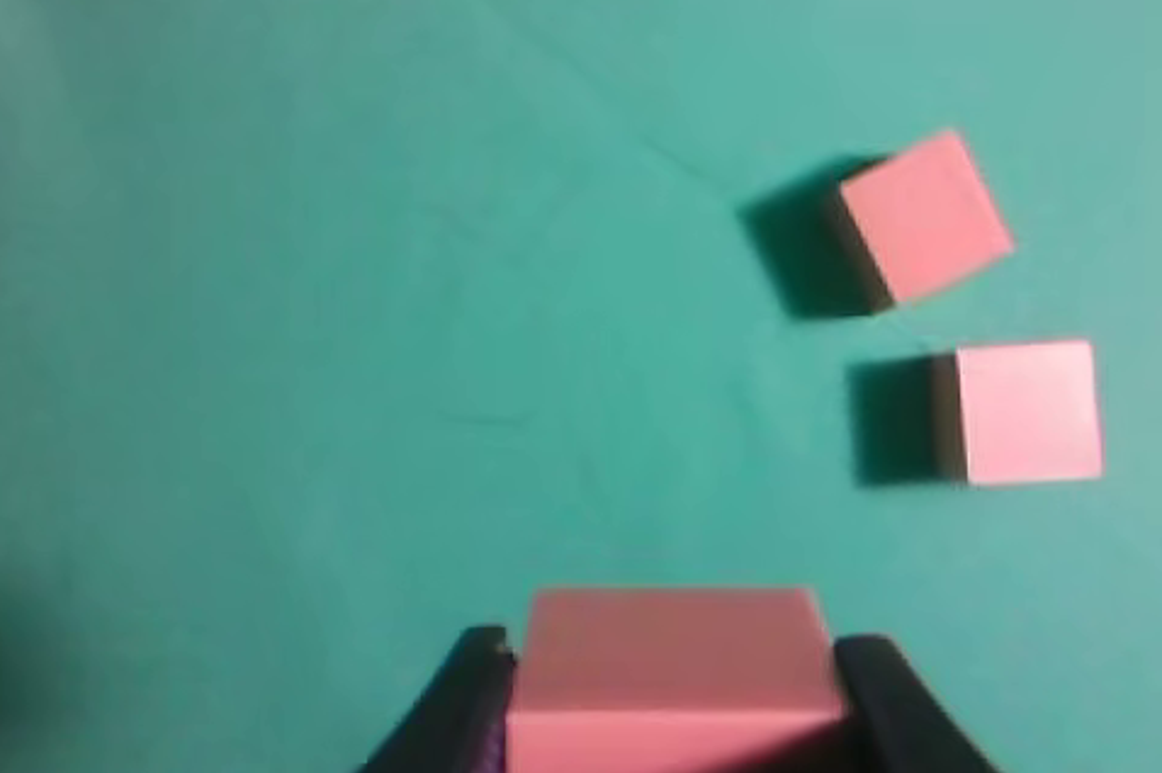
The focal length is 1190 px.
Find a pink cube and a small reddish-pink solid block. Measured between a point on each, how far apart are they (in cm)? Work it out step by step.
Pink cube: at (1014, 402), depth ≈ 26.9 cm
Small reddish-pink solid block: at (924, 224), depth ≈ 26.9 cm
Offset across the image ≈ 4.5 cm
Depth offset = 26.9 − 26.9 = 0.0 cm
Total distance = √(offset across the image² + depth offset²) = √(4.5² + 0.0²) = 4.5 cm
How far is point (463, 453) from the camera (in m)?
0.29
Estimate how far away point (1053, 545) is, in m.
0.30
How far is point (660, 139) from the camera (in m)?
0.30
